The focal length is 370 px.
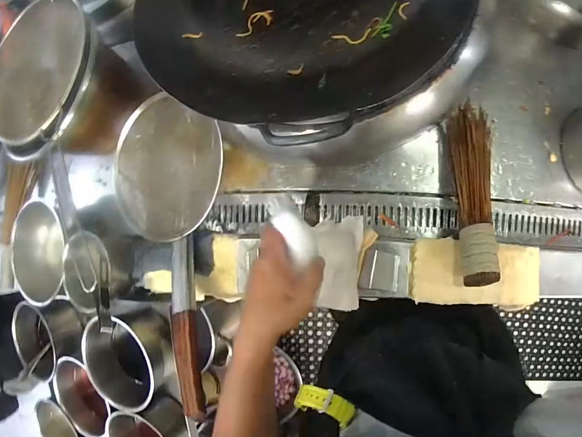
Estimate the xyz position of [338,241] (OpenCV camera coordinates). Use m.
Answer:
(0.066, 0.031, 0.508)

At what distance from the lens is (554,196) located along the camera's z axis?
505 millimetres

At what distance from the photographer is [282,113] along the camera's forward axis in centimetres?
40.2

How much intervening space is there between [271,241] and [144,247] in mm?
297

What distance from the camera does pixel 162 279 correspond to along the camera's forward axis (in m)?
0.580

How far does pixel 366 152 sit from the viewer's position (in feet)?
1.876

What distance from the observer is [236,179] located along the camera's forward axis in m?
0.622

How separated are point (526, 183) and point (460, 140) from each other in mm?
151

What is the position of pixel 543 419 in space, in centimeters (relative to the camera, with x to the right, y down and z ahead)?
(17.1, 14.1, 18.6)

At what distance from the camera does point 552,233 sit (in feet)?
1.669

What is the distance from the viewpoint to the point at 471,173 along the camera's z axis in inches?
18.55

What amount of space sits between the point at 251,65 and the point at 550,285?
0.546 m

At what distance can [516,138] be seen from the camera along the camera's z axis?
52.0cm

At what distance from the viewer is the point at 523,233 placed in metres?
0.523

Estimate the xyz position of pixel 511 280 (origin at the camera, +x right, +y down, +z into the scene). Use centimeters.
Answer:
(31.2, 8.5, 45.4)
